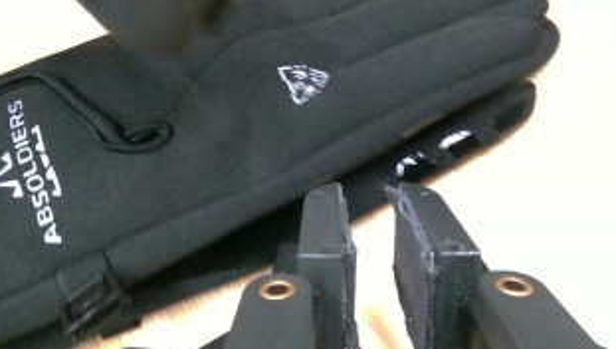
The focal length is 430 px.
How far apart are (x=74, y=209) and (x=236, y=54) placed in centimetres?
6.3

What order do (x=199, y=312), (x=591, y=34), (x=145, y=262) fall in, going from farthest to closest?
(x=591, y=34) > (x=199, y=312) > (x=145, y=262)

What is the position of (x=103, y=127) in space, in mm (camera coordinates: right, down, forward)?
(-56, -13, 123)

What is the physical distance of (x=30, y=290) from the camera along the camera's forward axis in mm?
102

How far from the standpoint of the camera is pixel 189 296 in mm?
127

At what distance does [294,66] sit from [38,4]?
16.3 cm

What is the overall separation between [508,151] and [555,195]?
0.021 metres

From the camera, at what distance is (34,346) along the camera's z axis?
0.119 metres

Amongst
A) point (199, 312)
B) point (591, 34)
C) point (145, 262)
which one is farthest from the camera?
point (591, 34)

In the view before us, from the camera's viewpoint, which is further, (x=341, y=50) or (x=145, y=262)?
(x=341, y=50)

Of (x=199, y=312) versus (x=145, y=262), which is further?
(x=199, y=312)

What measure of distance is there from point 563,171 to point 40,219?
15.4 cm

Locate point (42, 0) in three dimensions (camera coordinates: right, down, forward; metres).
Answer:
(-0.130, -0.085, 0.221)

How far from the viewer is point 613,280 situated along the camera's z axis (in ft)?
0.390

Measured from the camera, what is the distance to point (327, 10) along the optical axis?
14.7 centimetres

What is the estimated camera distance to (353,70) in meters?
0.128

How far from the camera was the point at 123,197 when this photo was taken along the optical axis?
0.113m

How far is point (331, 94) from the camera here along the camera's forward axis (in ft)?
0.407

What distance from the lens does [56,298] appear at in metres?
0.102

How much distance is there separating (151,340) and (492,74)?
0.421 ft

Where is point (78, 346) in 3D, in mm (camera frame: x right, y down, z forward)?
(-66, 50, 126)

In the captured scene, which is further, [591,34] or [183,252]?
[591,34]
